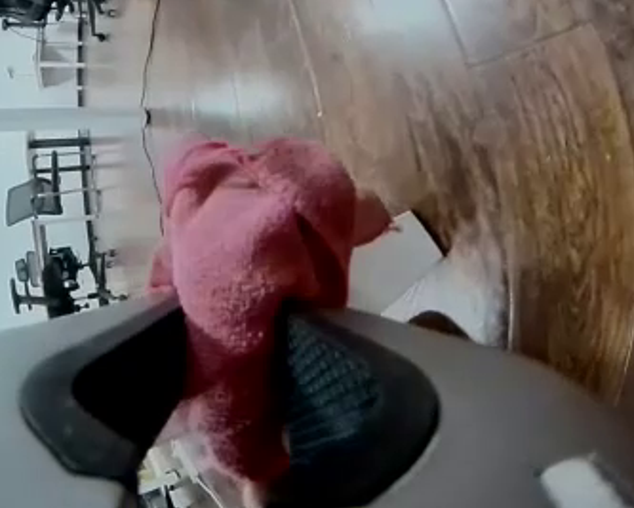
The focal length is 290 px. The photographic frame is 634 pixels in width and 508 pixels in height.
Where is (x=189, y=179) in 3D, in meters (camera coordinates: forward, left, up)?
(0.101, 0.049, 0.027)

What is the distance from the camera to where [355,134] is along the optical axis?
0.970ft

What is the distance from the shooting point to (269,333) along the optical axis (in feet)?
0.321

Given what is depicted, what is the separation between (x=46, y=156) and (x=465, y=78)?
3999mm

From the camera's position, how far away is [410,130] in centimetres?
25.6

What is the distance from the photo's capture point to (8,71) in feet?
6.685

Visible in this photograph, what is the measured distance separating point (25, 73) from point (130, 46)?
4.109 meters

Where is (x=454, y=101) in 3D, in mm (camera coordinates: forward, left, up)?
(222, -123, 118)

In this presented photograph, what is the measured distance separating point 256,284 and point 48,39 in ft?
17.946

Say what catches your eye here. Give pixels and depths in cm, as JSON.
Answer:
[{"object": "cloth", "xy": [259, 221], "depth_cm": 9.6}]

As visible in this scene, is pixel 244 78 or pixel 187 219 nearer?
pixel 187 219

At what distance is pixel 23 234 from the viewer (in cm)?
280.8

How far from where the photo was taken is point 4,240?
2643mm

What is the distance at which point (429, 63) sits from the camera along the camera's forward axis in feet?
0.721

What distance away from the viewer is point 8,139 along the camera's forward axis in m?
2.338

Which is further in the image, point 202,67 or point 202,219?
point 202,67

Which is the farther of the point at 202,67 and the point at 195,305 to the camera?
the point at 202,67

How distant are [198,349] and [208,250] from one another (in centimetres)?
3.4
